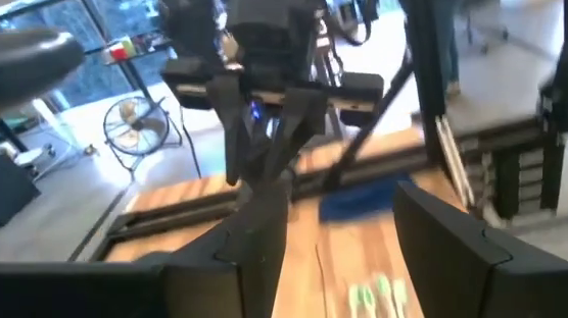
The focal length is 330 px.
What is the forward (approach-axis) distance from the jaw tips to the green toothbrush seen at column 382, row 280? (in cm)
27.0 cm
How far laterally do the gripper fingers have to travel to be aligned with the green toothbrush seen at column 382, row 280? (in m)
0.083 m right
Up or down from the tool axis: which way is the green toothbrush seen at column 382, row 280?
down
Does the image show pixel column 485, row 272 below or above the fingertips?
below
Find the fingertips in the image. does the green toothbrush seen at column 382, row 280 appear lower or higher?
lower
